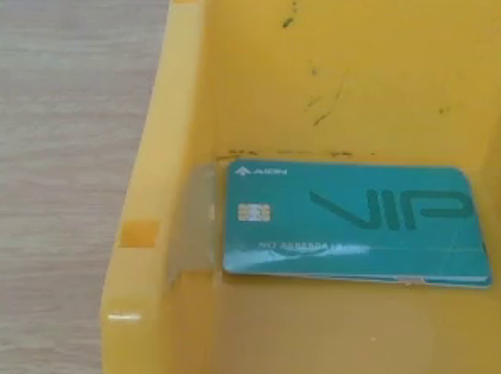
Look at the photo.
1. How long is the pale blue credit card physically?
0.087 meters
